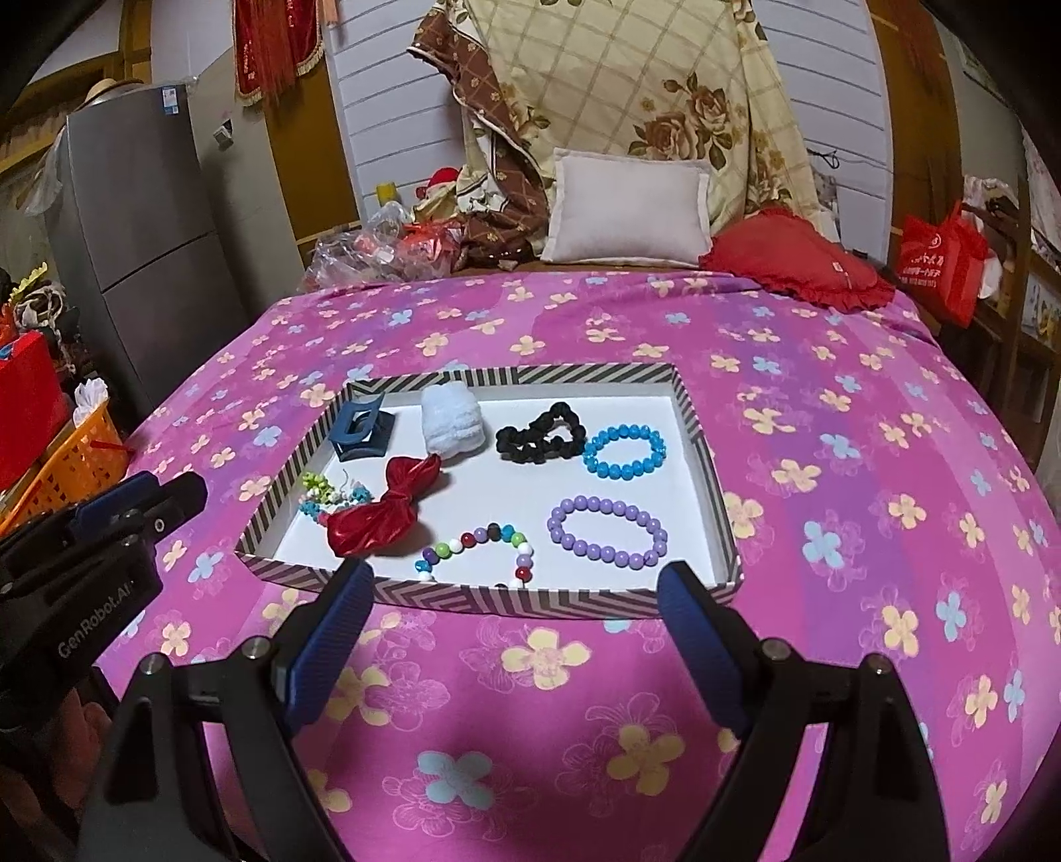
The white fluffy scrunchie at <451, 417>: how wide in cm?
about 4.8 centimeters

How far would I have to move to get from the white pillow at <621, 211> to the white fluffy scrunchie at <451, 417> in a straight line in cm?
about 79.5 centimeters

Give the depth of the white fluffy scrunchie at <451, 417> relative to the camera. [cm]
about 31.5 centimeters

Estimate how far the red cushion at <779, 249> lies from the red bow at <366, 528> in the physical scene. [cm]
about 81.8 centimeters

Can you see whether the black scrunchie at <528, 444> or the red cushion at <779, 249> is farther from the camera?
the red cushion

